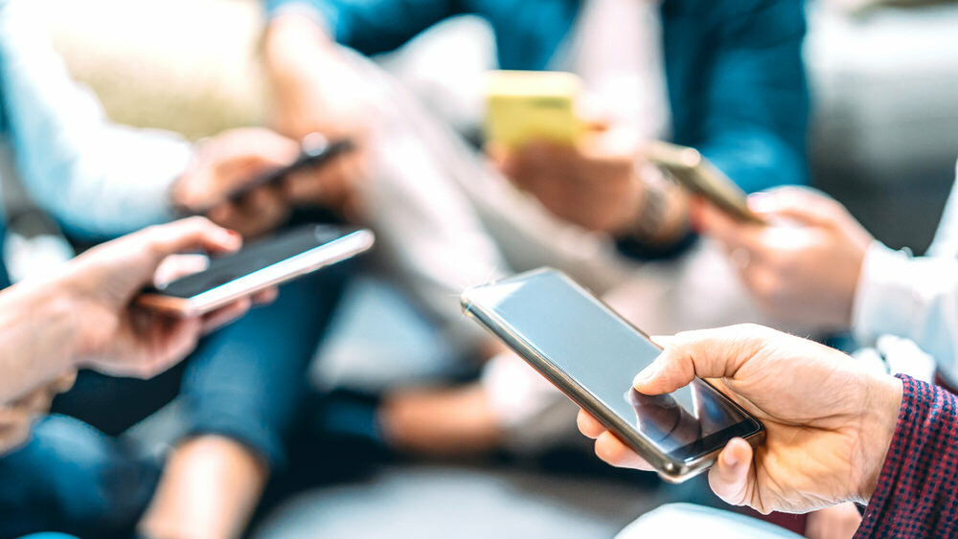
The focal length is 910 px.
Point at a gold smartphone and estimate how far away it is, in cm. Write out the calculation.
Pixel: (702, 179)
Edges: (650, 144), (767, 223)
Size in pixels = √((767 − 650)² + (223 − 144)²) = 141 px
Actual size ≈ 10.2 cm
Depth = focal length × actual size ÷ size in pixels = 910 × 10.2 ÷ 141 = 65.8 cm
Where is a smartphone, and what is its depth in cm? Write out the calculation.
Pixel: (607, 371)
Edges: (481, 285), (757, 443)
Size in pixels = √((757 − 481)² + (443 − 285)²) = 318 px
Actual size ≈ 14.6 cm
Depth = focal length × actual size ÷ size in pixels = 910 × 14.6 ÷ 318 = 41.8 cm
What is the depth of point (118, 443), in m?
0.63
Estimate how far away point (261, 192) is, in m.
0.70
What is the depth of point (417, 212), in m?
0.84
